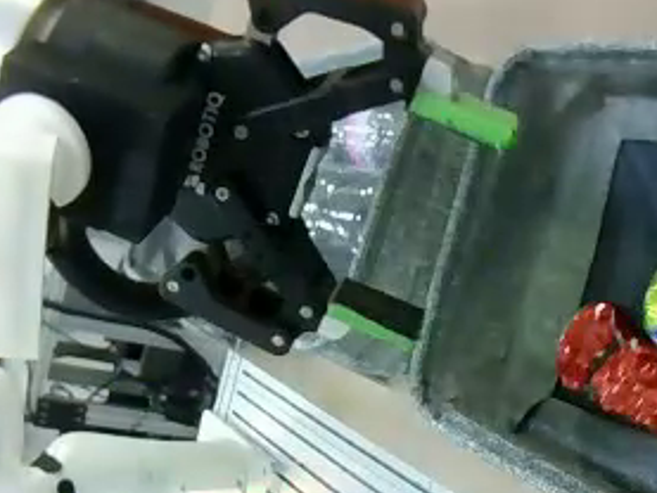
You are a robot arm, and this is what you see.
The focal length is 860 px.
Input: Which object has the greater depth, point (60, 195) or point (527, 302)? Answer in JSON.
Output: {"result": "point (527, 302)"}
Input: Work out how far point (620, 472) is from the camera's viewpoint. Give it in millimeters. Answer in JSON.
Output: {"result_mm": 433}
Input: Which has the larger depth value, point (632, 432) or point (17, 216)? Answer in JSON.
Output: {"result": "point (632, 432)"}
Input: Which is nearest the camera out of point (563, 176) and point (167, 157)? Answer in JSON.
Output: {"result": "point (167, 157)"}
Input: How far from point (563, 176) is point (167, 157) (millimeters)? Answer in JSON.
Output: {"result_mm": 294}
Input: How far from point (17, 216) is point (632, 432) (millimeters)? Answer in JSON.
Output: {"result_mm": 342}
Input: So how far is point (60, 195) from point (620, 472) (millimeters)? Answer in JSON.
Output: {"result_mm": 323}
